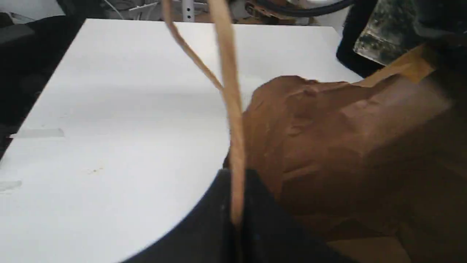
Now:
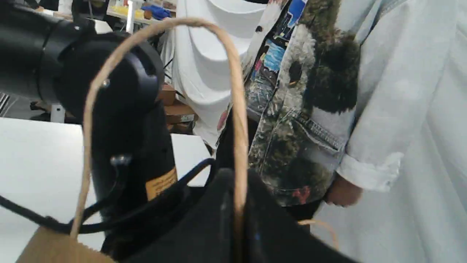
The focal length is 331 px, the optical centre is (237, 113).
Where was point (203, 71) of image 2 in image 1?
out of view
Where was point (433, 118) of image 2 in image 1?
out of view
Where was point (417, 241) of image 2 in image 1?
out of view
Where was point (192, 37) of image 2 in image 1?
out of view
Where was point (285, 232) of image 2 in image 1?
on the gripper
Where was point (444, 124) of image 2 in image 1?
out of view
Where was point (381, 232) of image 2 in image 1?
out of view
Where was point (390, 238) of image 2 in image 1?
out of view
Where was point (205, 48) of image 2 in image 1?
out of view
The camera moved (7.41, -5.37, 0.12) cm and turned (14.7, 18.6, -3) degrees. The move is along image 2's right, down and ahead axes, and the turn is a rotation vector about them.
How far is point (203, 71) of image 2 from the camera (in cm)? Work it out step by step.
Same point in image 1: out of view, so can't triangulate
Estimated depth ≈ 268.3 cm
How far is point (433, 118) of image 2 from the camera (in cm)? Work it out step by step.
Same point in image 1: out of view, so can't triangulate
Estimated depth ≈ 107.2 cm
